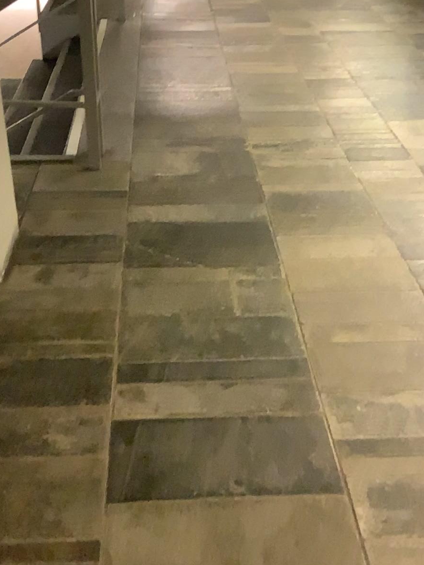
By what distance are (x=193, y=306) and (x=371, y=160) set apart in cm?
149

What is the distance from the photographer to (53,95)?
4560mm

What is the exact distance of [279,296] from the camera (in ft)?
8.59

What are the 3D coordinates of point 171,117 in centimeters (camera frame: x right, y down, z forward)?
(-22, -89, 404)

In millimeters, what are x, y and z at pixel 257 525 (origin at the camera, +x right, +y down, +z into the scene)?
(104, 558, 1815)

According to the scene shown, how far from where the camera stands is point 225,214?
3.11 meters

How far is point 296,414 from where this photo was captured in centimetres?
213

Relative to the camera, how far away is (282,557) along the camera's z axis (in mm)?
1741

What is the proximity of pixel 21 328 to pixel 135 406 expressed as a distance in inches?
21.4

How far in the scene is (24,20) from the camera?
2687mm

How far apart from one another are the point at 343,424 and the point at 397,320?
0.56 meters

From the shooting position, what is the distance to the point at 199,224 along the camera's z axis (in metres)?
3.03

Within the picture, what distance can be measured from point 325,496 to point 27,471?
74 centimetres

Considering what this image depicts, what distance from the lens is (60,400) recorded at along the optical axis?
7.11ft

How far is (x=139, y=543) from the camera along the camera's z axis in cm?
177

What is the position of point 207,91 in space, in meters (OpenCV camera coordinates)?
(-0.03, -1.12, 4.39)
